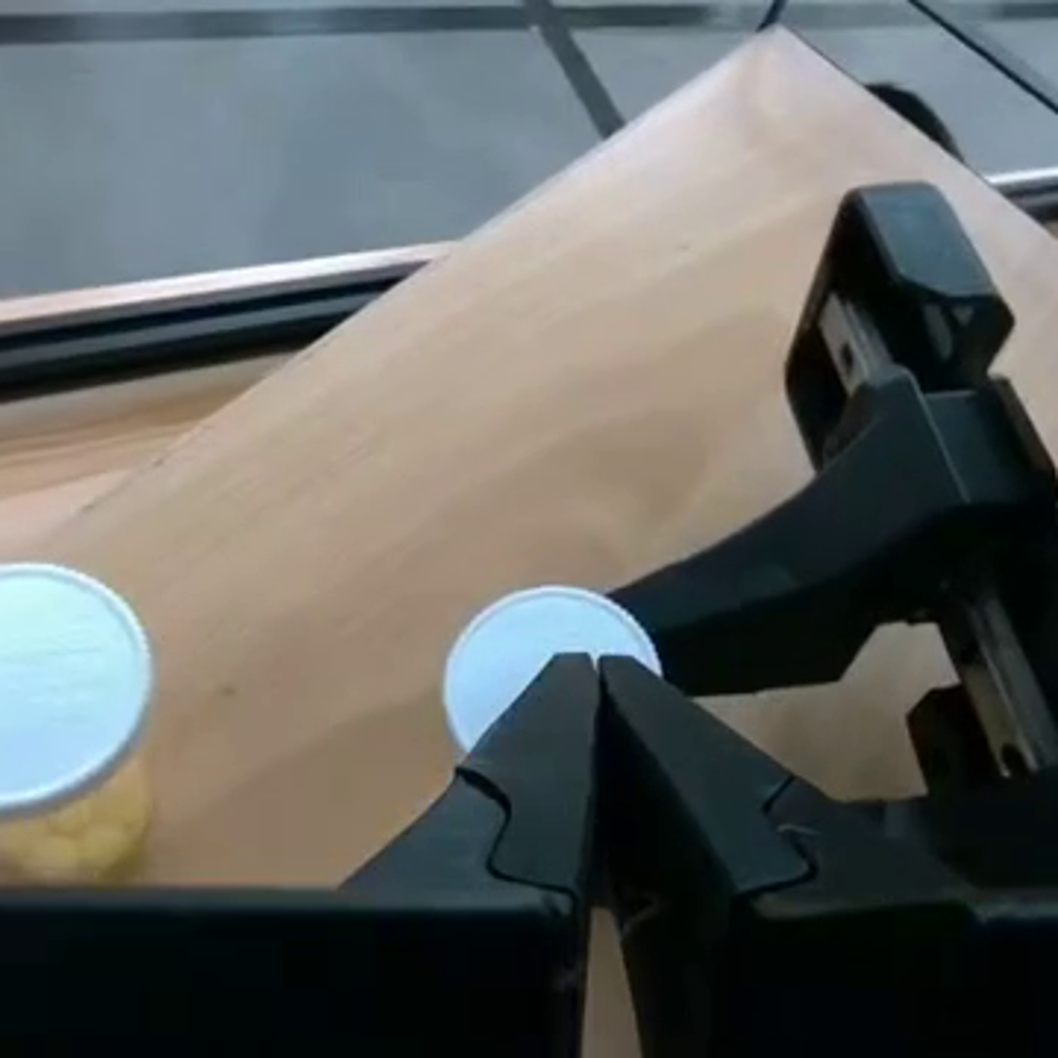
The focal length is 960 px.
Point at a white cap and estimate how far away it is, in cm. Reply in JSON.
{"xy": [10, 665], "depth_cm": 9.8}
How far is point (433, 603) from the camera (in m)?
0.184
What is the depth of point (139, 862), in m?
0.152
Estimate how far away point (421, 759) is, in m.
0.172
